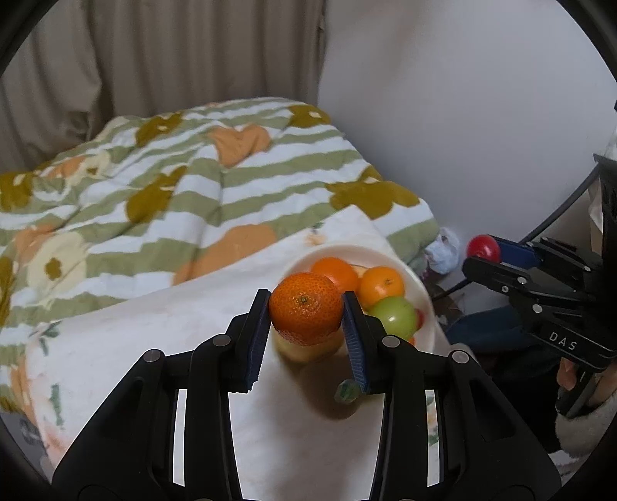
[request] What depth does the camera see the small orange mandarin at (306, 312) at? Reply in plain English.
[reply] The image puts the small orange mandarin at (306, 312) at a depth of 10 cm.
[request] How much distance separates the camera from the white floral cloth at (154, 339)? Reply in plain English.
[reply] The image puts the white floral cloth at (154, 339) at a depth of 22 cm.
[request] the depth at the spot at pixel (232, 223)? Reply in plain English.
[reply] From the lens, the spot at pixel (232, 223) is about 56 cm away.
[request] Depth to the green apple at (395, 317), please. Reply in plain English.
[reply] The distance from the camera to the green apple at (395, 317) is 20 cm.
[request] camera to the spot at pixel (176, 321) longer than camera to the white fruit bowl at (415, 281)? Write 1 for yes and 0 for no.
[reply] 0
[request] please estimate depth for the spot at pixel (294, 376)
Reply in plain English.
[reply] Along the camera's viewing axis, the spot at pixel (294, 376) is 19 cm out.
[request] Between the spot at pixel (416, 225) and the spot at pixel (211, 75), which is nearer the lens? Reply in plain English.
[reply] In the comparison between the spot at pixel (211, 75) and the spot at pixel (416, 225), the closer to the camera is the spot at pixel (416, 225).
